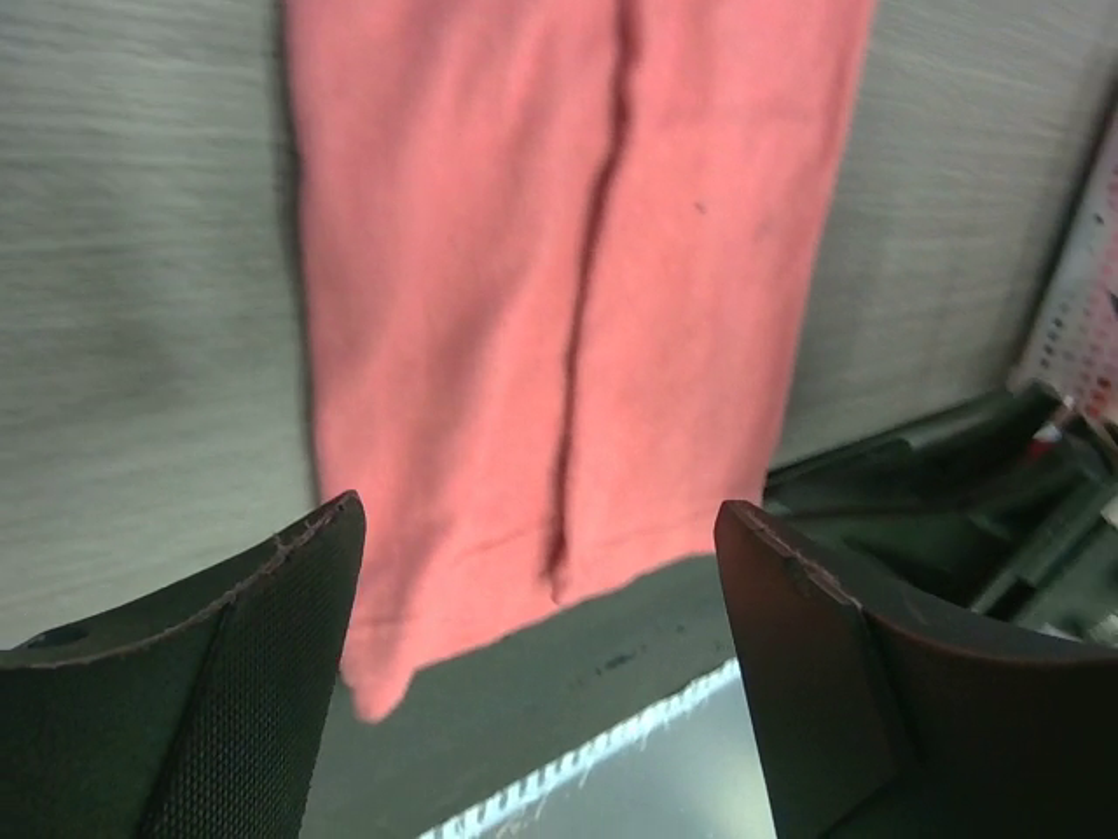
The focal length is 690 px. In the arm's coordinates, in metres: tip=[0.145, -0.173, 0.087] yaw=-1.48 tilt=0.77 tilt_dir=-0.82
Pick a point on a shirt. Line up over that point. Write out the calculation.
Shirt: at (559, 263)
Where the gripper would land: (394, 400)
Gap right in the picture ≈ 0.061 m
Gap up in the picture ≈ 0.033 m
Picture right, in the arm's axes = (cos(yaw), sin(yaw)) = (cos(-1.48), sin(-1.48)) = (0.091, -0.996)
Picture up, in the arm's axes = (-sin(yaw), cos(yaw)) = (0.996, 0.091)
Move = gap right × picture right + gap up × picture up = 0.061 × (0.091, -0.996) + 0.033 × (0.996, 0.091) = (0.038, -0.058) m
New position = tip + move = (0.145, -0.173) + (0.038, -0.058) = (0.183, -0.231) m
Distance to move = √(0.038² + (-0.058)²) = 0.069 m
Already lined up (within 0.02 m)? 0.069 ≥ 0.02, so no
